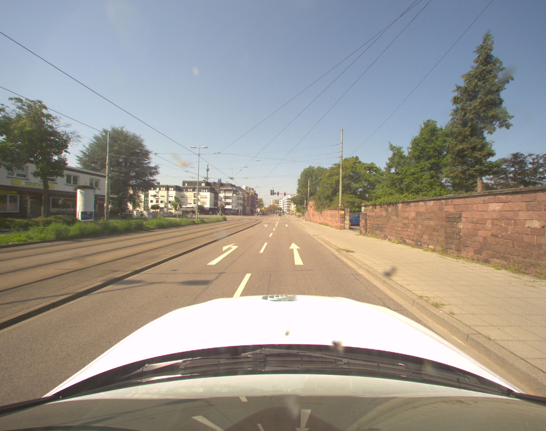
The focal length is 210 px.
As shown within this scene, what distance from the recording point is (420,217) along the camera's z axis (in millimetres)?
8459

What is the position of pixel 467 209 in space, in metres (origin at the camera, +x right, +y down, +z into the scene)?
(5.79, -0.18, 6.24)

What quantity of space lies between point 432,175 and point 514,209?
31.8m

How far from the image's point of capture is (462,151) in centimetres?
1285

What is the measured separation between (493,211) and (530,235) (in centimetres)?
102

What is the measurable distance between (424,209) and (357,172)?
117 ft

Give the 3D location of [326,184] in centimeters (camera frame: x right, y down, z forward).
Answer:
(1078, -618, 4247)

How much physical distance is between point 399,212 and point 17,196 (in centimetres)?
3800

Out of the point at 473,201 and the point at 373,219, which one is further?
the point at 373,219

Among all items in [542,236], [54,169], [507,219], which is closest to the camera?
[542,236]

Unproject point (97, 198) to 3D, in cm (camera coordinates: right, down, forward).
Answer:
(-2622, -252, 3251)

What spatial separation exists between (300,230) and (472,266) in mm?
14569

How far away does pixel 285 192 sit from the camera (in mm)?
43531

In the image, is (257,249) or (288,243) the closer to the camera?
(257,249)

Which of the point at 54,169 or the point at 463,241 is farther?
the point at 54,169

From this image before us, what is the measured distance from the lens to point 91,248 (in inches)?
360

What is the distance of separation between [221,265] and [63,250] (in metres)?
6.96

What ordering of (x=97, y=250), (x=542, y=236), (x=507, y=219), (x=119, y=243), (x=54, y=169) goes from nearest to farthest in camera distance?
(x=542, y=236)
(x=507, y=219)
(x=97, y=250)
(x=119, y=243)
(x=54, y=169)

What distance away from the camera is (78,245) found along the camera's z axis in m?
9.98

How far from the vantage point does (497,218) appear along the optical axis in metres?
5.37

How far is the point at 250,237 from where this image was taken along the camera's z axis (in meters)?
14.4

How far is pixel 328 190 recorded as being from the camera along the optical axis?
43.5 m

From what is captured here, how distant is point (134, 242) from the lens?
10994 mm
